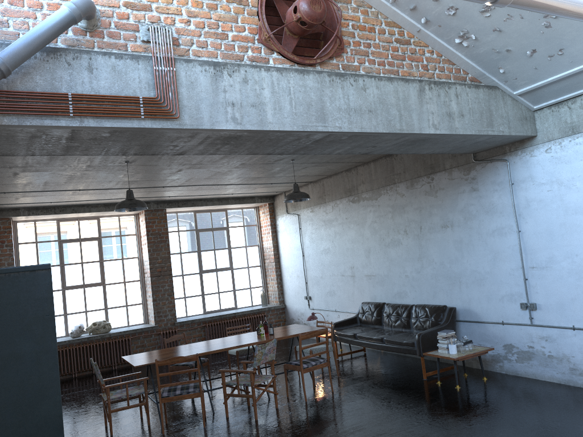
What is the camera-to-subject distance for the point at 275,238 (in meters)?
14.2

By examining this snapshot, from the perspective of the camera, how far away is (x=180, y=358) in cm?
678

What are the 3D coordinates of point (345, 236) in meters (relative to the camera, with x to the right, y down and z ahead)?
(1.21, 0.40, 11.25)

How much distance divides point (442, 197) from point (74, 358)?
865 centimetres

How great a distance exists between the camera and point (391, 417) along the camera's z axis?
20.8 ft

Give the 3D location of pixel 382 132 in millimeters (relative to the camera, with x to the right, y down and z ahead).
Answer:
(1033, -975, 5705)

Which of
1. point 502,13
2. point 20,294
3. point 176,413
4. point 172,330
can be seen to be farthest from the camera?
point 172,330

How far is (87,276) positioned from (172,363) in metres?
6.75

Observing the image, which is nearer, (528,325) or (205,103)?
(205,103)

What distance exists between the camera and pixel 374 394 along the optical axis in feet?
24.3

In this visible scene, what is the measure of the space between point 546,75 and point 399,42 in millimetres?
1908

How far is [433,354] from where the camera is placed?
7564 millimetres

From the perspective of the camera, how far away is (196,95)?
15.4 ft

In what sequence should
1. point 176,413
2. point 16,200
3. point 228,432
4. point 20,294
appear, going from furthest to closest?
point 16,200 → point 176,413 → point 228,432 → point 20,294

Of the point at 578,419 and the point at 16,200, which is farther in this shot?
the point at 16,200

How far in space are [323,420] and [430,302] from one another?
3.46 metres

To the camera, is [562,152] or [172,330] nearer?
[562,152]

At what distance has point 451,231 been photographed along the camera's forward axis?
850 cm

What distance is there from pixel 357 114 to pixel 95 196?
7.29 meters

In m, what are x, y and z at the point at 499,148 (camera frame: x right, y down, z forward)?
(3.11, -1.04, 7.55)

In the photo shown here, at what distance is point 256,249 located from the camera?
1478 cm

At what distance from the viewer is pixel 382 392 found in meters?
7.44

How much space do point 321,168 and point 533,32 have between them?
5.38 meters
